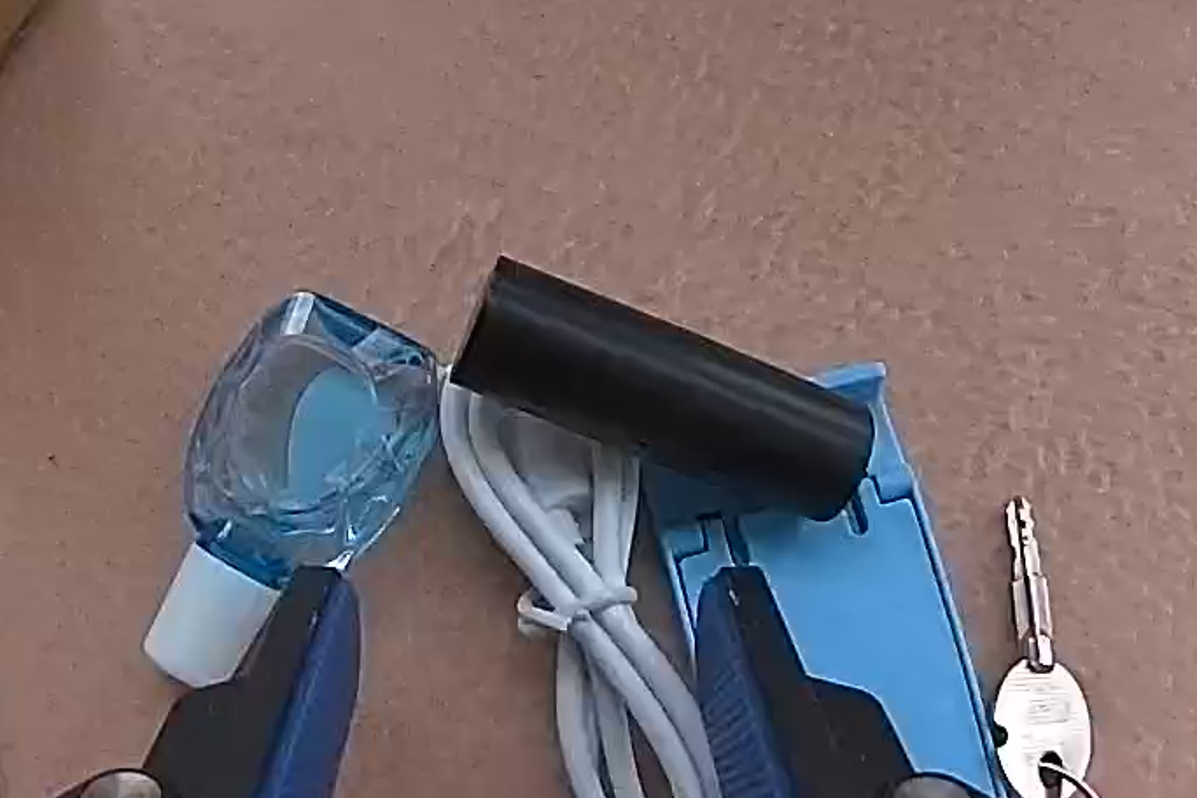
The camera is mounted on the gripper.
- Left or right: which way does the black cylinder travel to reach the key in this shot?
= right
- In the image, is the blue stand at x=870, y=592 up or down from the black cylinder?
= down
- quick one: does the black cylinder move right or left to get to the blue stand at x=870, y=592?
= right
- Looking at the gripper camera image, is the black cylinder wider than 3.5 cm? Reply YES or NO.
= NO
- The direction from the black cylinder to the key in the image: down or up?
= down
